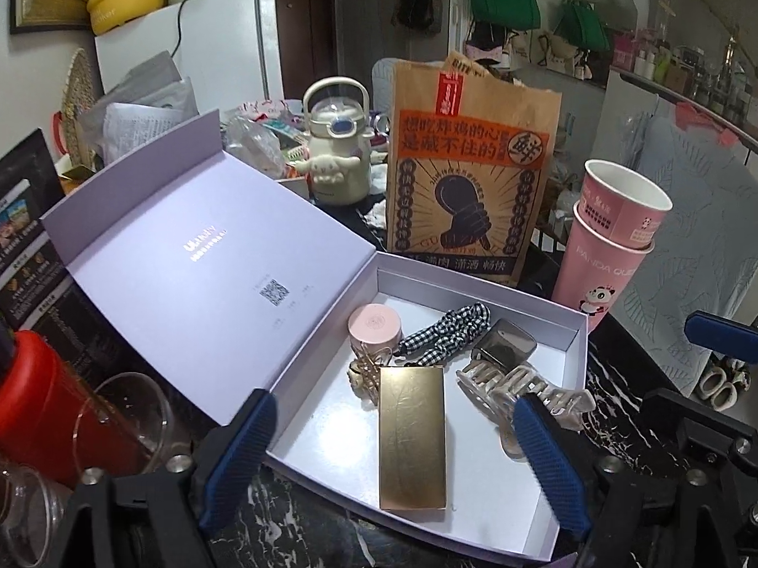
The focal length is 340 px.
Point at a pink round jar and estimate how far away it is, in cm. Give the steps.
Pixel: (374, 326)
Opposite edges: (350, 334), (401, 324)
Span in the image = sqrt((401 - 350)^2 + (334 - 324)^2) = 52 px
Actual span ≈ 5.0 cm
Depth = focal length * actual span / span in the image = 340 * 5.0 / 52 = 32.7 cm
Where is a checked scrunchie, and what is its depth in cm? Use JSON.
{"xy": [443, 333], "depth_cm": 31.6}
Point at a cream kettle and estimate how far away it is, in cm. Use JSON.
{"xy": [336, 143], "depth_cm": 43.2}
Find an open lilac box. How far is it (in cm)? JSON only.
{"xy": [333, 457], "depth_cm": 25.1}
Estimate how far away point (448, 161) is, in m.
0.286
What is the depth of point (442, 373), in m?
0.232
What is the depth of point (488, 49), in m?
1.424
